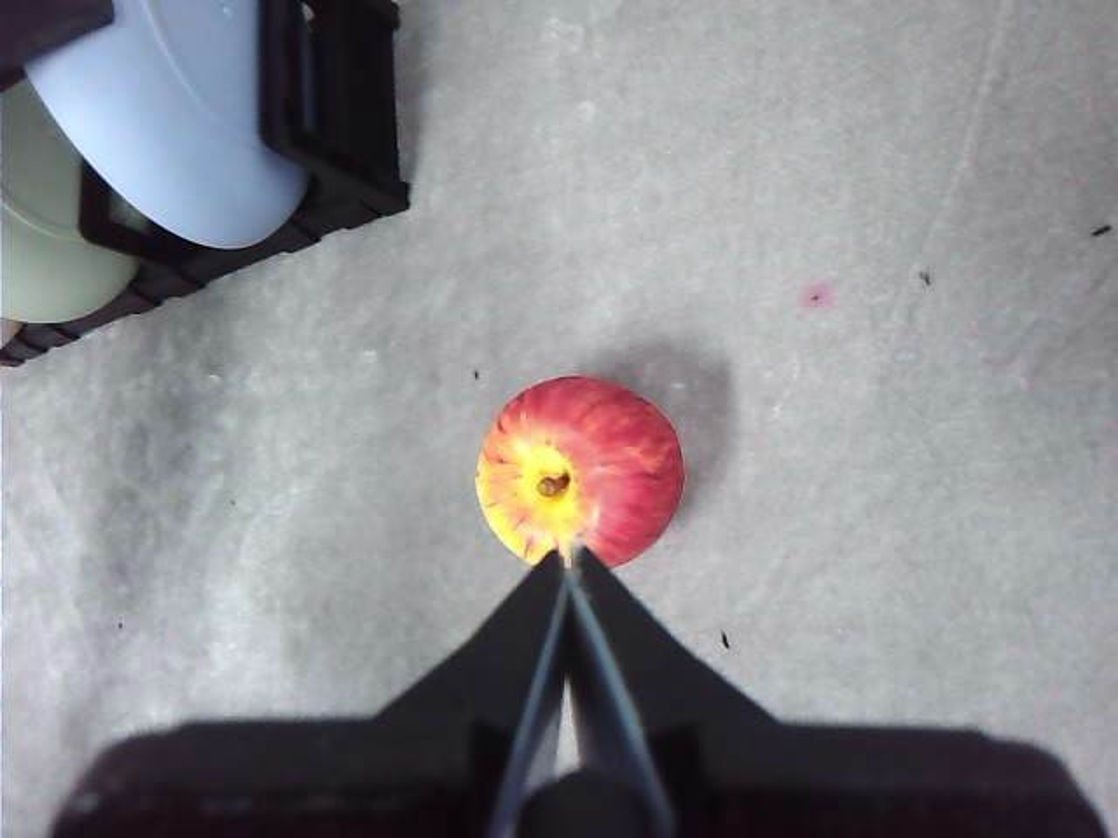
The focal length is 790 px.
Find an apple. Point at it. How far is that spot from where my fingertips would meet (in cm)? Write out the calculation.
Where the fingertips would meet: pixel (572, 568), depth ≈ 13.4 cm
Apple: pixel (580, 463), depth ≈ 26.8 cm
Ahead = object depth - fingertip depth = 26.8 - 13.4 = 13.4 cm
Right of the fingertips ≈ 0.3 cm
Down from the fingertips ≈ -1.0 cm
Total distance = √(ahead² + right² + down²) = √(13.4² + 0.3² + (-1.0)²) = 13.4 cm
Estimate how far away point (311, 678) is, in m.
0.406
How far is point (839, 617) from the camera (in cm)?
27.9
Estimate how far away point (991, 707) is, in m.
0.252
